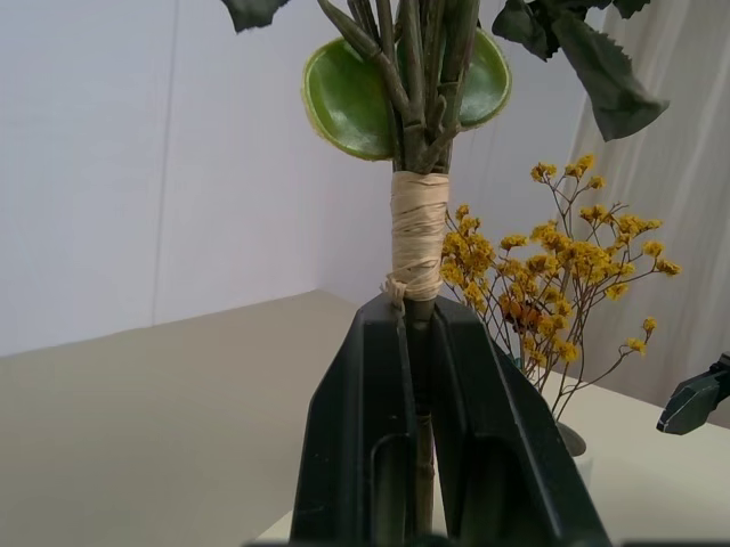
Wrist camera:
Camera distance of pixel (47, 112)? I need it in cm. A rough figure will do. 48
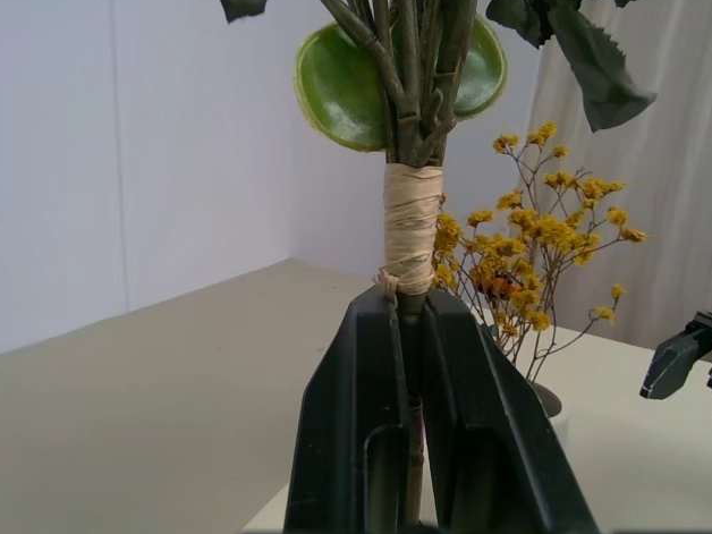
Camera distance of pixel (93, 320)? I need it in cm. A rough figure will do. 60
